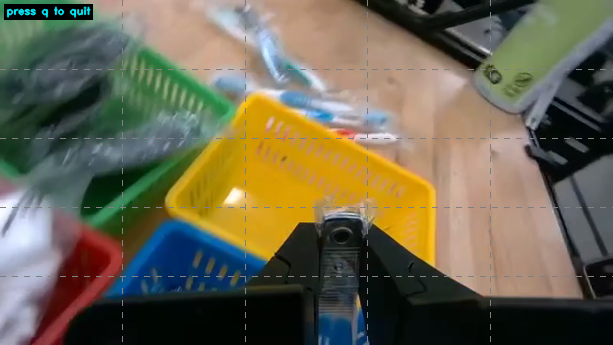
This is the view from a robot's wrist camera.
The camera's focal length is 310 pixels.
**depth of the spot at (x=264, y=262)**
Depth: 14.6 cm.

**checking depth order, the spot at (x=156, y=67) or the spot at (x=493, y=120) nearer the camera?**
Should be the spot at (x=156, y=67).

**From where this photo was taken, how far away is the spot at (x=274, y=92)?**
I'd estimate 30.9 cm.

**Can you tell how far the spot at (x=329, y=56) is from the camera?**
Roughly 41.0 cm.

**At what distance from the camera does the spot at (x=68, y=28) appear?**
Estimated at 16.6 cm.

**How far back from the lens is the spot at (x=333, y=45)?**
Maybe 43.4 cm.

